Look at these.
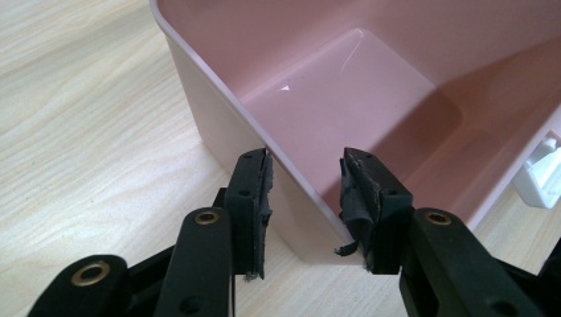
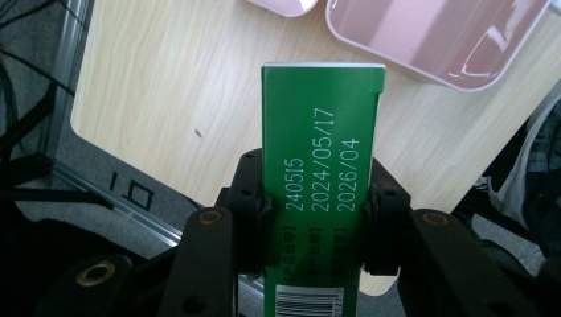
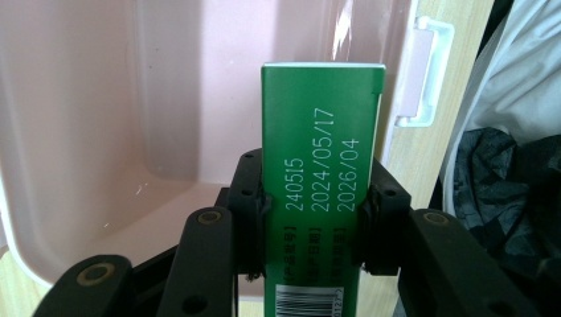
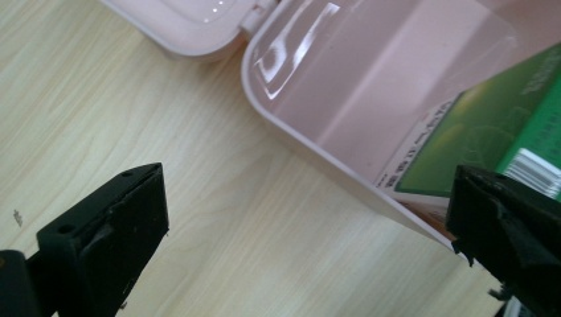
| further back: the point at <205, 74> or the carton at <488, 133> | the point at <205, 74> |
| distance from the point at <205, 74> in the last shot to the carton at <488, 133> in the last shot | 0.22 m |
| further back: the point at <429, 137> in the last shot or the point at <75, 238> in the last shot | the point at <429, 137> in the last shot |
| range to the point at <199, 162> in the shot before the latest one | 0.25 m |
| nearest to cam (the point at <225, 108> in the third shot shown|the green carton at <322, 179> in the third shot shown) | the green carton at <322, 179> in the third shot shown |
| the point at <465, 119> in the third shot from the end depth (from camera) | 0.37 m |
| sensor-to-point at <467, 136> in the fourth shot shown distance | 0.15 m |
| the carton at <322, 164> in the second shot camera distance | 0.08 m |
